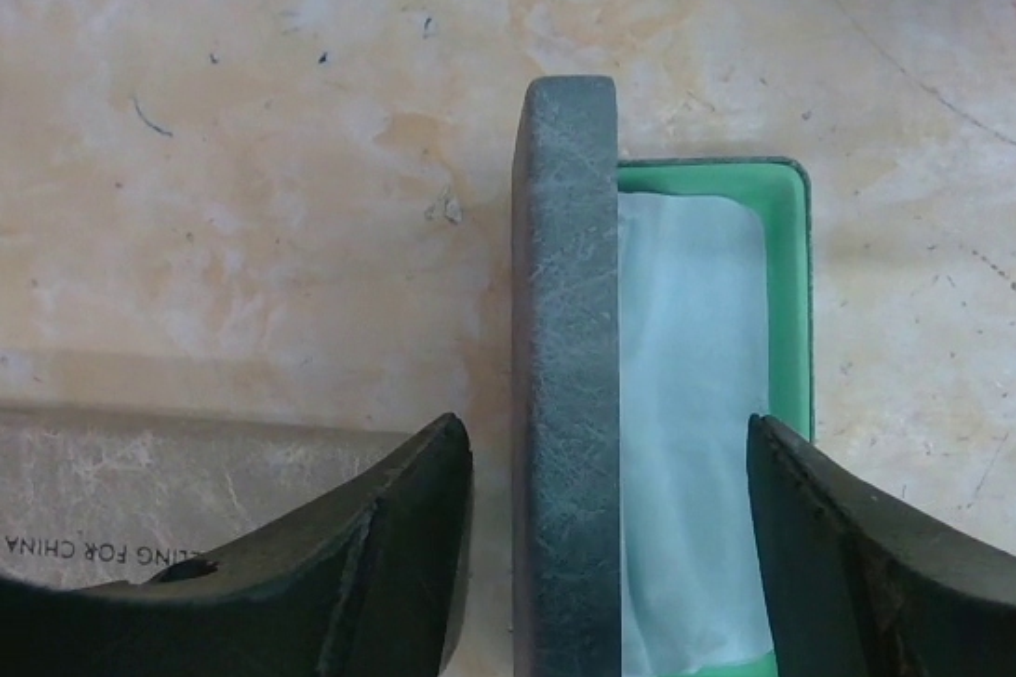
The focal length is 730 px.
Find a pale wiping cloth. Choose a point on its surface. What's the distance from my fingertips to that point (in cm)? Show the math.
Where the fingertips would meet: pixel (609, 437), depth ≈ 14.9 cm
Pale wiping cloth: pixel (693, 250), depth ≈ 21.5 cm
Ahead = object depth - fingertip depth = 21.5 - 14.9 = 6.6 cm
Right of the fingertips ≈ 2.5 cm
Down from the fingertips ≈ -4.7 cm
Straight-line distance = sqrt(ahead^2 + right^2 + down^2) = sqrt(6.6^2 + 2.5^2 + (-4.7)^2) = 8.5 cm
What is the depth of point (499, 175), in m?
0.221
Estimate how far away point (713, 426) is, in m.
0.214
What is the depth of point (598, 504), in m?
0.134
